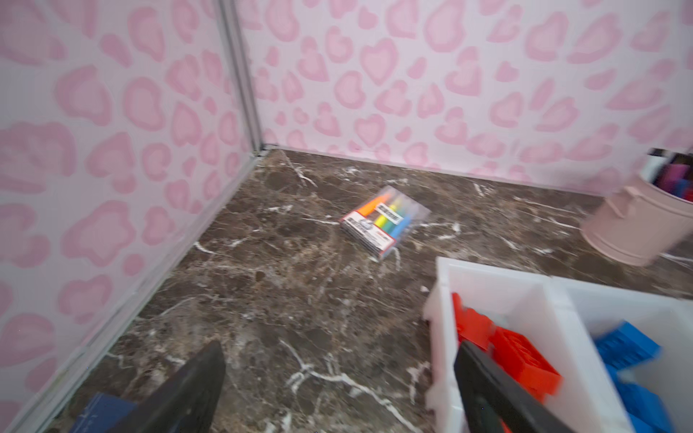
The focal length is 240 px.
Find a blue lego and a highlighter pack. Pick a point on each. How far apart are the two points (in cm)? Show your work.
Blue lego: pixel (619, 340), depth: about 25.9 cm
Highlighter pack: pixel (388, 215), depth: about 42.2 cm
Offset in the image plane: about 24.7 cm
Depth offset = 42.2 - 25.9 = 16.3 cm
Straight-line distance = sqrt(offset in the image plane^2 + depth offset^2) = sqrt(24.7^2 + 16.3^2) = 29.6 cm
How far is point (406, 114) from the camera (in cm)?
52.3
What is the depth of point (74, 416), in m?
0.25
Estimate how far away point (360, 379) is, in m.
0.27
